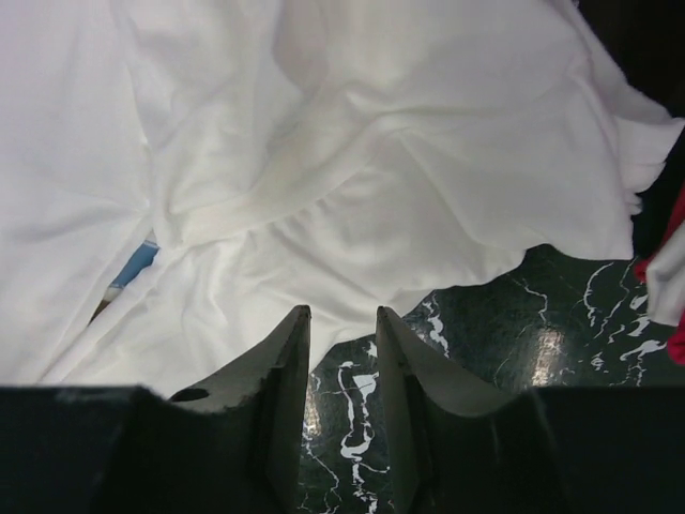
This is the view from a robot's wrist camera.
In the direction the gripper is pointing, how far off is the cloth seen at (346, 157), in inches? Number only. 2.1
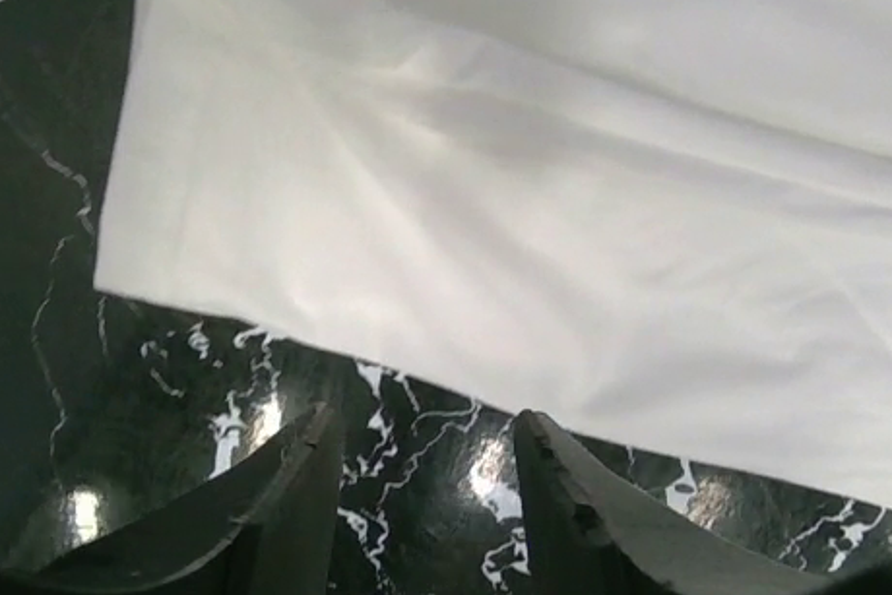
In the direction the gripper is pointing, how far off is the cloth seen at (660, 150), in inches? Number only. 3.1
